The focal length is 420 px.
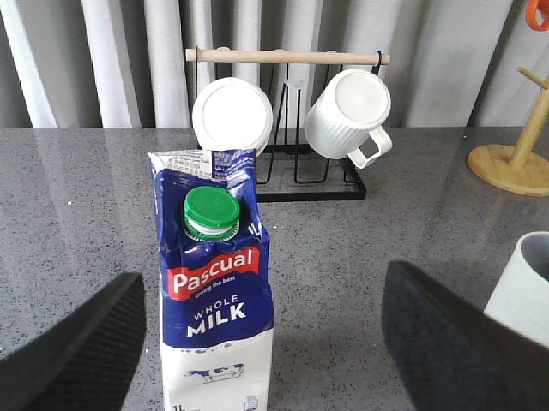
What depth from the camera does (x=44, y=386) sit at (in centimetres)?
6.4

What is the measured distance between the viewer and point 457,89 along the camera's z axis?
0.725 m

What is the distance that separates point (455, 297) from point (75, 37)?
2.218 feet

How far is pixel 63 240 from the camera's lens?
1.534 feet

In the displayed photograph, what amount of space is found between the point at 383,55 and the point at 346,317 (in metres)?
0.310

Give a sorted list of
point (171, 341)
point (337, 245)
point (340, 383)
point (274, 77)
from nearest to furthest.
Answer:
point (171, 341), point (340, 383), point (337, 245), point (274, 77)

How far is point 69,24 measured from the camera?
61.0 centimetres

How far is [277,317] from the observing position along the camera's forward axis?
0.402 meters

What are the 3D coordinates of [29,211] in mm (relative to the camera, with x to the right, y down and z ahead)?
(-291, 29, 504)

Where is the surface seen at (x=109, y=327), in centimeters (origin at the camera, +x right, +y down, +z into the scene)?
(-3.3, 2.8, 8.5)

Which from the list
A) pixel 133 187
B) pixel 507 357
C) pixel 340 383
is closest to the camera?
pixel 507 357

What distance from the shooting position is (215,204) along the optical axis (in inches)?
9.03

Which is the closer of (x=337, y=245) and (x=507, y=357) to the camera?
(x=507, y=357)

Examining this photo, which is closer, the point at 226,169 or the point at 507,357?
the point at 507,357

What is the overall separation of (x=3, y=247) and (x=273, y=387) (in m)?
0.325

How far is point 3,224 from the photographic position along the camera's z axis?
1.581ft

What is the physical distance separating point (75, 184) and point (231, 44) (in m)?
0.301

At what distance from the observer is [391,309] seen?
103 mm

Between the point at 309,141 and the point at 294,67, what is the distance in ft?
0.586

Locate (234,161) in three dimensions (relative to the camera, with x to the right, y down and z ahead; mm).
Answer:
(-25, -16, 262)

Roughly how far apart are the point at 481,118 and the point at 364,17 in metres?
0.308

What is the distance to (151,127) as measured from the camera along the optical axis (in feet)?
2.332
